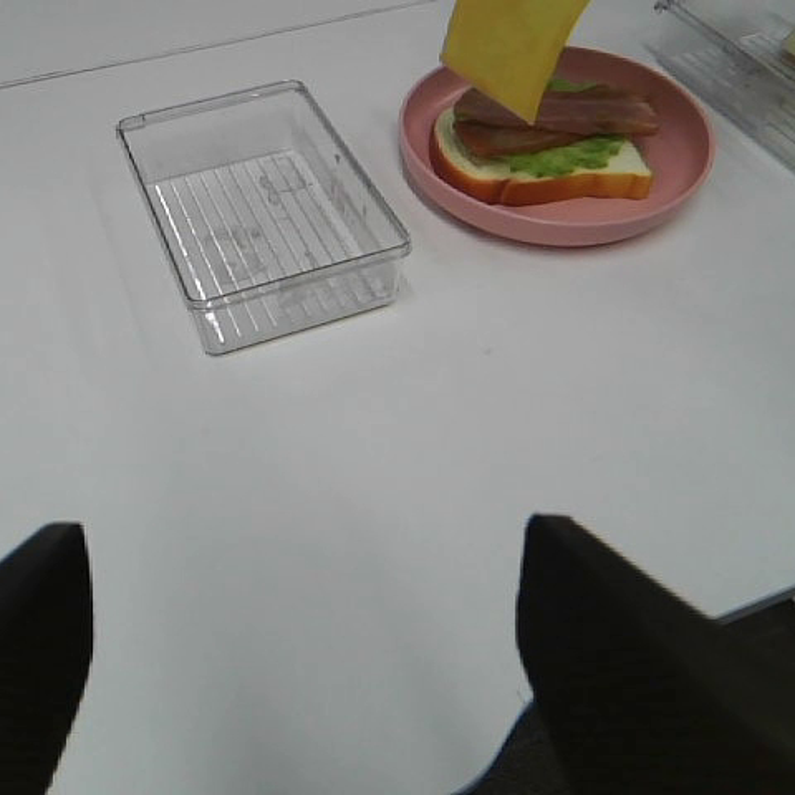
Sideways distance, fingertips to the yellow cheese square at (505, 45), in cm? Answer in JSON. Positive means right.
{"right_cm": 12.8}
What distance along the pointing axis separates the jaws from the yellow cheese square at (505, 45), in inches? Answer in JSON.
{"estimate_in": 16.7}
